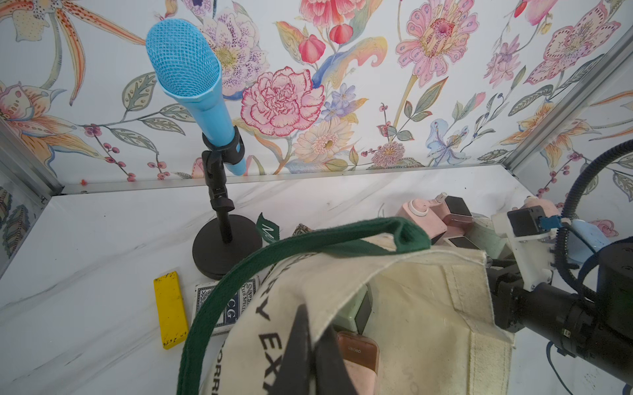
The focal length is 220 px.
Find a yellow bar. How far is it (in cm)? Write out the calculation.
Location: (172, 317)
Opposite edges: (166, 274), (176, 344)
Size in pixels = √((176 − 166)² + (344 − 274)²) = 71 px
Physical size ≈ 9.1 cm
Distance from the camera = focal length × physical size / size in pixels = 220 × 9.1 / 71 = 28.2 cm
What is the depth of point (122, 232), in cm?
37.1
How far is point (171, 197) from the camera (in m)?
0.428
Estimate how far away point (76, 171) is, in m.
0.419
